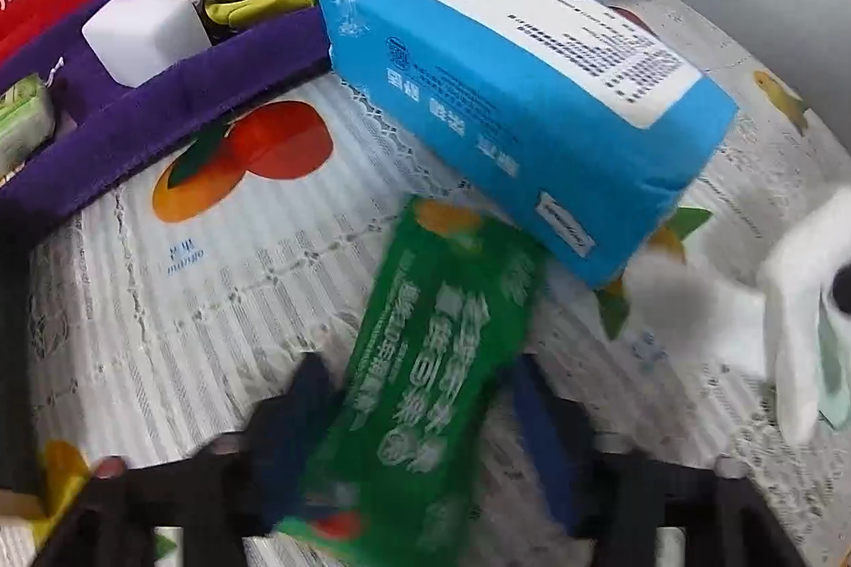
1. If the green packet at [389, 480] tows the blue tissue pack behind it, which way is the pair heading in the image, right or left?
Left.
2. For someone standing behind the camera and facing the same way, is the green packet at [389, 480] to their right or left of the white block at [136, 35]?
Right.
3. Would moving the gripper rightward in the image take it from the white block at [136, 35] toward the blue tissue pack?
Yes.
